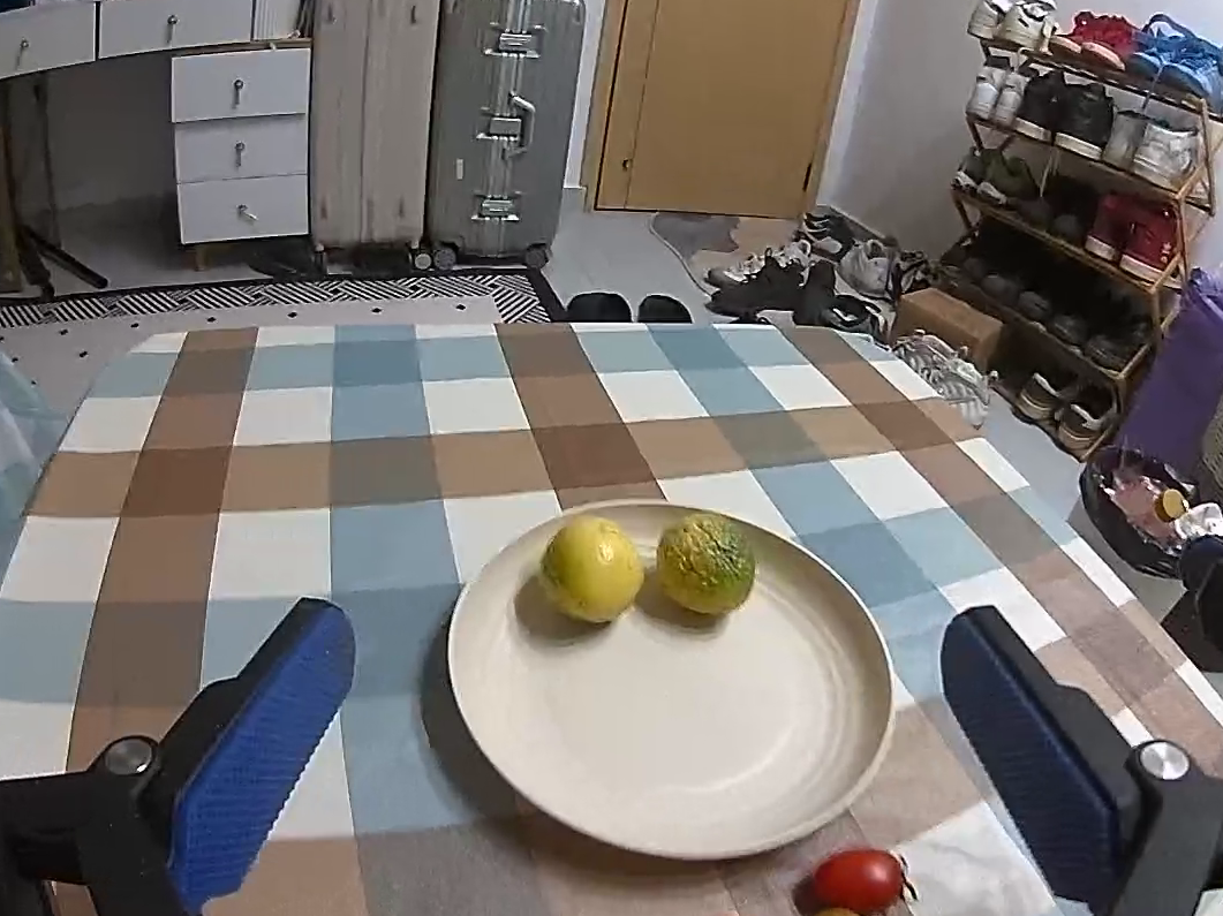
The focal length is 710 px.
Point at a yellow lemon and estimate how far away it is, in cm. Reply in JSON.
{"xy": [593, 569], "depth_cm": 31.1}
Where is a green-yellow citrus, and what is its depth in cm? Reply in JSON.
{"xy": [706, 562], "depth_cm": 32.7}
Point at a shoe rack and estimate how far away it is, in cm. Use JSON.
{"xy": [1080, 186], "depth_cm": 151.9}
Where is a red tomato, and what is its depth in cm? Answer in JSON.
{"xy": [858, 878], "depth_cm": 21.0}
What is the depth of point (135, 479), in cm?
34.7
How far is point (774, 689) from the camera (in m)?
0.311
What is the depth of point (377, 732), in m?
0.260
